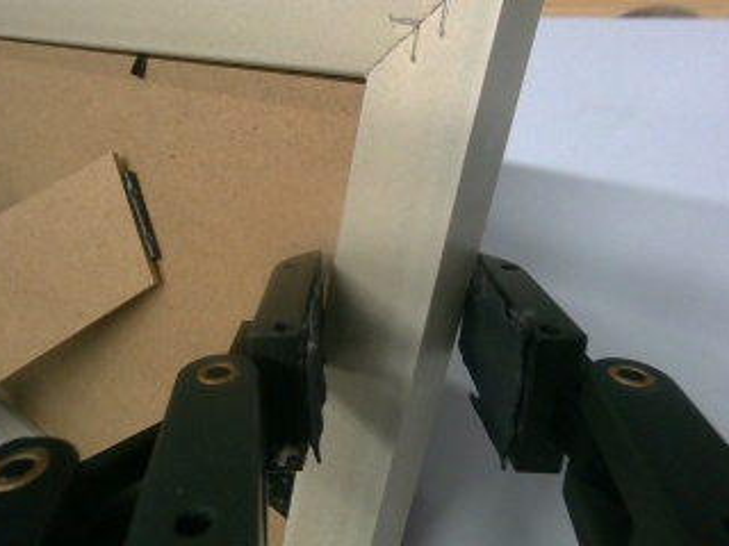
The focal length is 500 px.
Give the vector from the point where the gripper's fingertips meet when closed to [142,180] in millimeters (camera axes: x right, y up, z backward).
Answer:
(-77, 36, -45)

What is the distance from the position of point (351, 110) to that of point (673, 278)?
0.474 feet

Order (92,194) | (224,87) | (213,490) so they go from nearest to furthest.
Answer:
1. (213,490)
2. (224,87)
3. (92,194)

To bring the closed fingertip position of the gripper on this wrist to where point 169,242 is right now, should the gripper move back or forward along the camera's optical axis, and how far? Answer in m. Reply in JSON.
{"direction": "forward", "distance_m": 0.037}

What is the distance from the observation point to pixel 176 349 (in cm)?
15.2

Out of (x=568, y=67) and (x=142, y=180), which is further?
(x=568, y=67)

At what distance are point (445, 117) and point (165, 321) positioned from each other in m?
0.12

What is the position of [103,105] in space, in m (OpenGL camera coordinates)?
(-0.091, 0.058, -0.167)

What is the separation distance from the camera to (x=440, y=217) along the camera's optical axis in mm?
82

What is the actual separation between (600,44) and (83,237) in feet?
0.81

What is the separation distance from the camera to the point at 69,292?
157 mm

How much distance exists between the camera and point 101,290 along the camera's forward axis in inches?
6.13

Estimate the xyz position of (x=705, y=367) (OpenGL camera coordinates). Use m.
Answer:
(0.109, -0.030, -0.162)

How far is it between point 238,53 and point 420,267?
64mm

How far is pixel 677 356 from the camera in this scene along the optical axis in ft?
0.55

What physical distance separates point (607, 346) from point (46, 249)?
19.2cm

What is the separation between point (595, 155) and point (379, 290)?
0.17 m

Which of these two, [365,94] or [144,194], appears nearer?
[365,94]

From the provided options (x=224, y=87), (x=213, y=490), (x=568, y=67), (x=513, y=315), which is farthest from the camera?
(x=568, y=67)

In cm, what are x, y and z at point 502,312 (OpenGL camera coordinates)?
(2.3, -0.7, -8.3)

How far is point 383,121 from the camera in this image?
0.281ft

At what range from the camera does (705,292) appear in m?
0.17

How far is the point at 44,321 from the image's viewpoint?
0.16m

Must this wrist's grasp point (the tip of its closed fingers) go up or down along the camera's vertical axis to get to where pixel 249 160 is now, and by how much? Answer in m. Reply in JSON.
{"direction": "up", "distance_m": 0.033}

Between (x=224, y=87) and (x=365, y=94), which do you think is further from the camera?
(x=224, y=87)

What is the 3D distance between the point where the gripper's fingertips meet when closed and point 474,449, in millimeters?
87

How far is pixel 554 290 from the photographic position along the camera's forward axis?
19.1cm
